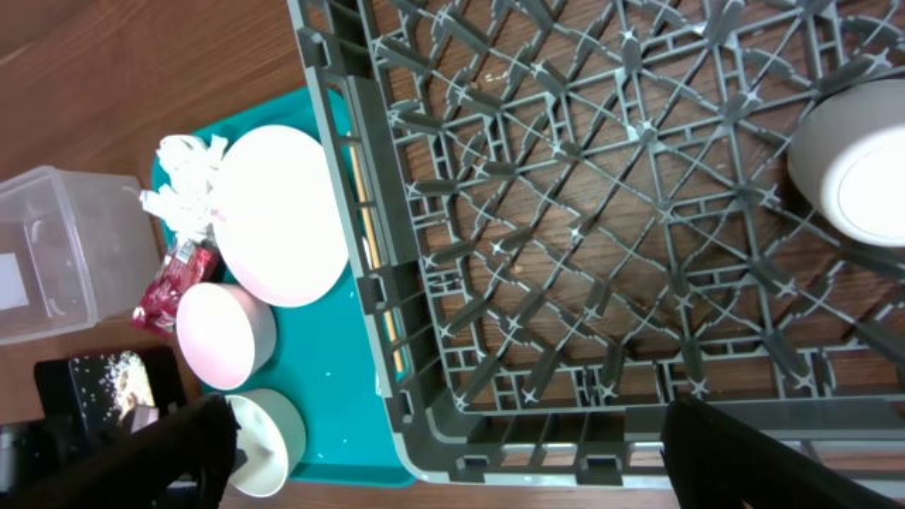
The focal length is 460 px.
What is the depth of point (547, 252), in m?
0.376
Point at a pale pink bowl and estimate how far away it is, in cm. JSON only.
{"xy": [224, 320], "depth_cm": 49.1}
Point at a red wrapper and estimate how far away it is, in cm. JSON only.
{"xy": [190, 260], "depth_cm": 51.4}
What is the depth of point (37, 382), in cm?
66.2
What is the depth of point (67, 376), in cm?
68.1
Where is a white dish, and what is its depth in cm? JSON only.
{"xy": [277, 225], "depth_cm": 48.0}
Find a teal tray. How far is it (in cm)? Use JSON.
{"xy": [318, 369], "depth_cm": 50.1}
